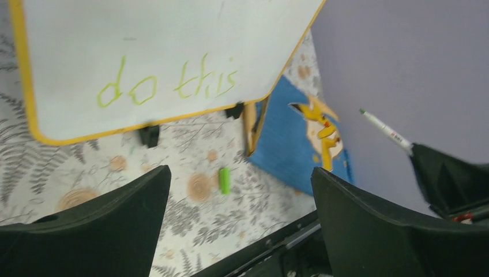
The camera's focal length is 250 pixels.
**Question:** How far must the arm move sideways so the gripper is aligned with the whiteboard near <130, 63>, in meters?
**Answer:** 0.098 m left.

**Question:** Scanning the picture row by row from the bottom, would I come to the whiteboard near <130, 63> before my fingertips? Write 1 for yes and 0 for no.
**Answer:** 0.

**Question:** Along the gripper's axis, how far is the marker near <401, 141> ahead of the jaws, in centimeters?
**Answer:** 10.6 cm along the approach axis.

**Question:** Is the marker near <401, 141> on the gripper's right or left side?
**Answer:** Right.

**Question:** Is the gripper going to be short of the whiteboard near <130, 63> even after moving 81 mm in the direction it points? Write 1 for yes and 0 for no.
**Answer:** 1

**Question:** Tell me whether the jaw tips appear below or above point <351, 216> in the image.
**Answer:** In the image, the jaw tips are above point <351, 216>.

